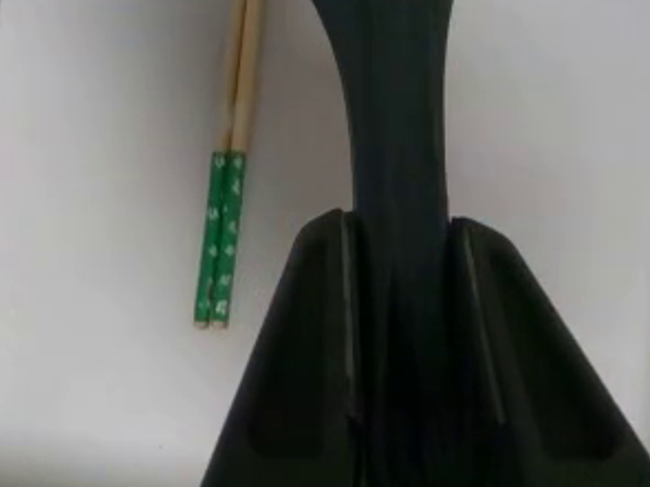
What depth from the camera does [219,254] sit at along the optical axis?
30.5 centimetres

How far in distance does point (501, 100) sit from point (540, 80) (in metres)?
0.020

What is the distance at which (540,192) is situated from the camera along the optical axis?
12.10 inches

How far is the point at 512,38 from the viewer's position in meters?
0.316

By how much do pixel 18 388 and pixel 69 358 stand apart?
0.078 feet

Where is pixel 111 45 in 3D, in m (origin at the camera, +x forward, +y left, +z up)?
(0.316, 0.092, 0.086)

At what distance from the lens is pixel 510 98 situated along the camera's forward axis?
312 millimetres

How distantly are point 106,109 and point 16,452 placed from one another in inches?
5.83

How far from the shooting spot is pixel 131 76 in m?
0.315

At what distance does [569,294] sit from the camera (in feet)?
0.992

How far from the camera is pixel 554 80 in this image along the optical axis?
313mm

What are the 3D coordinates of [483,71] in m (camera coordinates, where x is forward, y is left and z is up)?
(0.314, -0.069, 0.075)

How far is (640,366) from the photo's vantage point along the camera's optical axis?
0.980 feet

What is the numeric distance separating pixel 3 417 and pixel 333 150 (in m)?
0.177

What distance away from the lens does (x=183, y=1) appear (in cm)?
31.9

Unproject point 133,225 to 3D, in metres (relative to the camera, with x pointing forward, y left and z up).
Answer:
(0.309, 0.081, 0.007)

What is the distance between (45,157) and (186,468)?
143mm

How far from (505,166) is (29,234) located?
0.203 m
